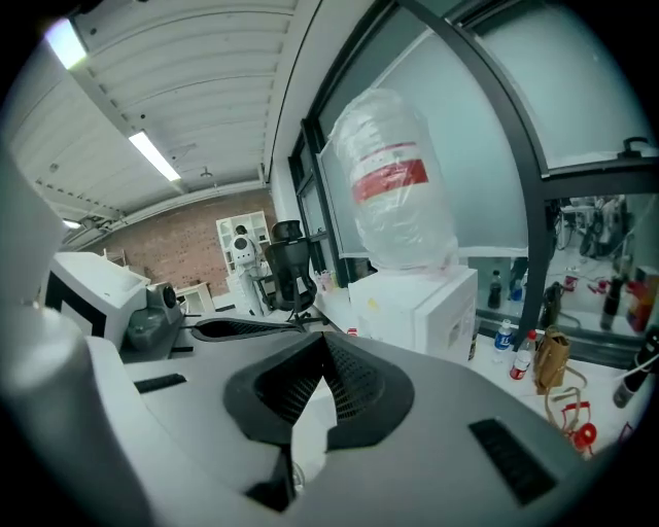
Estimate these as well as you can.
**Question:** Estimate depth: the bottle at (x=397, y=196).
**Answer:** It's roughly 0.30 m from the lens.

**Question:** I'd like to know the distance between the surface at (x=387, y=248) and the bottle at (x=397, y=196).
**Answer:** Close to 0.13 m.

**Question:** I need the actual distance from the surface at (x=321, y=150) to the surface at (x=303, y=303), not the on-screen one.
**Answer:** It comes to 1.70 m.

